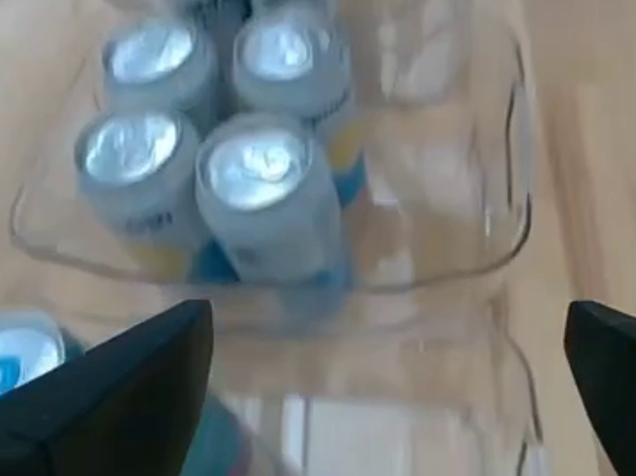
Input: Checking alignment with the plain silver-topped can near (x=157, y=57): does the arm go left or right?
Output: left
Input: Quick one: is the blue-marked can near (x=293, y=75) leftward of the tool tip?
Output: yep
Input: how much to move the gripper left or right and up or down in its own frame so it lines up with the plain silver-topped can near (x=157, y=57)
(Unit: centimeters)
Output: 11.4 cm to the left, 3.5 cm up
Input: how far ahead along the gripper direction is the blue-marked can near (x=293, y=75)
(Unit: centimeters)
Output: 20.5 cm
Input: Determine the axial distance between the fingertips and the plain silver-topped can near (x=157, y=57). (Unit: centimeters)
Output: 22.8 cm
